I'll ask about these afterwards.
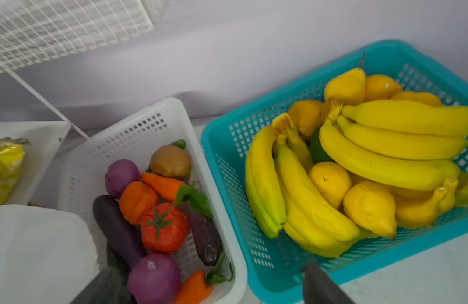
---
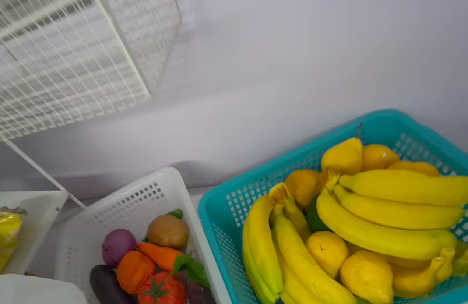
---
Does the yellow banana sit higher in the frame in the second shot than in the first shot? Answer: no
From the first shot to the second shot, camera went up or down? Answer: up
